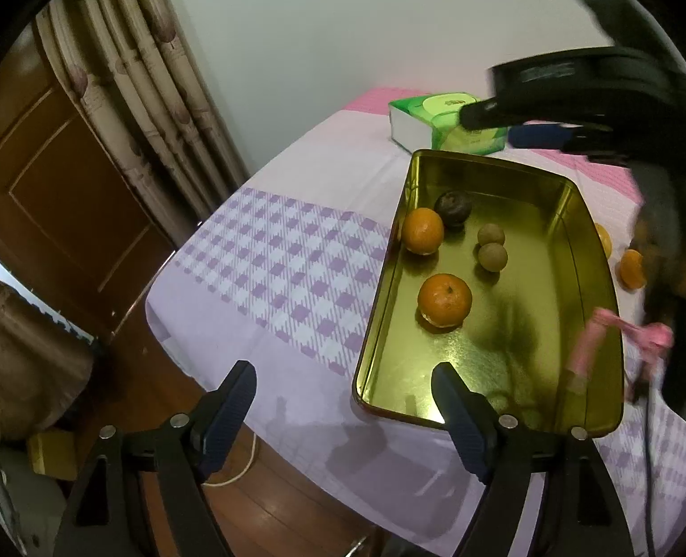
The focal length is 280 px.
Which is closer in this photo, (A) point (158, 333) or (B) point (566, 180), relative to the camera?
(B) point (566, 180)

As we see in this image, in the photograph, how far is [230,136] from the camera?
0.931m

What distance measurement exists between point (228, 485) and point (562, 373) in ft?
2.650

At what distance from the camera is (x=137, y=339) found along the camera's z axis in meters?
0.890

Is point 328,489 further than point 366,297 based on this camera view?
No

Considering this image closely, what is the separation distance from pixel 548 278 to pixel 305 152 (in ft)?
1.128

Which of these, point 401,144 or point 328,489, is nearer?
point 328,489

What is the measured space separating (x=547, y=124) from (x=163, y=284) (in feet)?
1.297

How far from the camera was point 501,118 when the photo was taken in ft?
0.377

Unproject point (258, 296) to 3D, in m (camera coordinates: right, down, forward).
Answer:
(-0.075, 0.016, 0.238)

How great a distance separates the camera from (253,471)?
1.887 feet

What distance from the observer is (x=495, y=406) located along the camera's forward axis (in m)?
0.152

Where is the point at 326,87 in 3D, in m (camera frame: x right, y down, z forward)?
(-0.042, -0.481, 0.567)

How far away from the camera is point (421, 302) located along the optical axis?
0.183 m

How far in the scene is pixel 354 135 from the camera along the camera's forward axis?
373 millimetres

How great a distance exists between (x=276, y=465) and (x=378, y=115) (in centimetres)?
81.7

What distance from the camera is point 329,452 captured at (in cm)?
15.9

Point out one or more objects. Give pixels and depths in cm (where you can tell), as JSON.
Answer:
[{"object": "gold metal tray", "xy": [587, 256]}, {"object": "dark round fruit", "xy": [452, 207], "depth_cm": 22.8}]
